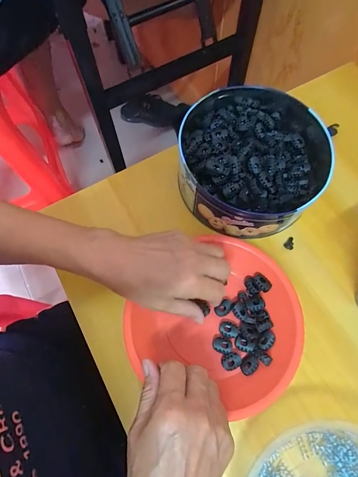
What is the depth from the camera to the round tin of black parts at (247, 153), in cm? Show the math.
Opposite edges: (179, 159), (335, 159)
Actual size across the line of sight ≈ 21.2 cm
Apparent size = 335 - 179 = 156 px
Focal length ≈ 280 px
Depth = focal length × actual size / apparent size = 280 × 21.2 / 156 = 38.1 cm
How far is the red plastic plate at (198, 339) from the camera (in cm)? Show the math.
Opposite edges: (228, 236), (228, 419)
Actual size across the line of sight ≈ 21.2 cm
Apparent size = 419 - 236 = 183 px
Depth = focal length × actual size / apparent size = 280 × 21.2 / 183 = 32.4 cm
